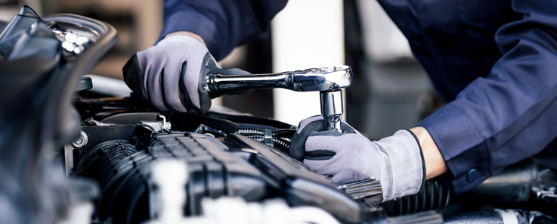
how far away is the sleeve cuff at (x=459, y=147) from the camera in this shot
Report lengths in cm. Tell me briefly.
About 90.0 cm.
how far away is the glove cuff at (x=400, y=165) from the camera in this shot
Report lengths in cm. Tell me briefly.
About 82.8 cm.
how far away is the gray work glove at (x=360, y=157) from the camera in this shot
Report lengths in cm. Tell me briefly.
About 76.9 cm.
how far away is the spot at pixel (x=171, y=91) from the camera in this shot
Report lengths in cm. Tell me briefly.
About 87.6 cm.
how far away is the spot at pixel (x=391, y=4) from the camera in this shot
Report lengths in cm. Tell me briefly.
About 120.3 cm.
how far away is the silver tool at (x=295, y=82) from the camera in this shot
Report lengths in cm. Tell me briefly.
About 75.0 cm.
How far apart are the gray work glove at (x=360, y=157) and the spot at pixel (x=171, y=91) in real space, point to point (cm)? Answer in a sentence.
The distance is about 27.3 cm.
